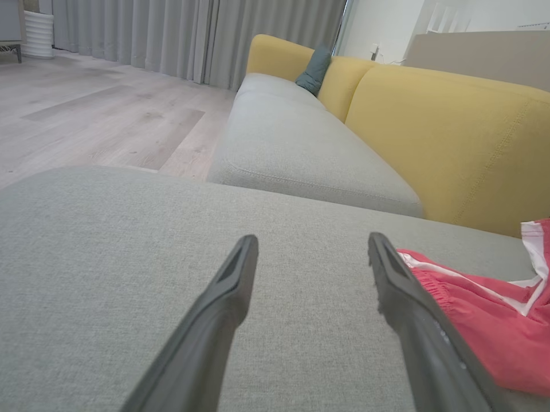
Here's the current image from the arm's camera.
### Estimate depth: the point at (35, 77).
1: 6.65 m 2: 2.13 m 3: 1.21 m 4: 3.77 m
2

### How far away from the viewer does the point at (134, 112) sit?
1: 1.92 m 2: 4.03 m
1

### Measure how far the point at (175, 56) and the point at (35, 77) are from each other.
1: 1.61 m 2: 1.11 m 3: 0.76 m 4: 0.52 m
1

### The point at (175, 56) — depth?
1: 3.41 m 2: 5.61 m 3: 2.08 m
1

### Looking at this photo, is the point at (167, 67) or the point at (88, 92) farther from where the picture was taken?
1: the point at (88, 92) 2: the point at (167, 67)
2

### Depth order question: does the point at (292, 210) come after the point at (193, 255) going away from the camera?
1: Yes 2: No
1

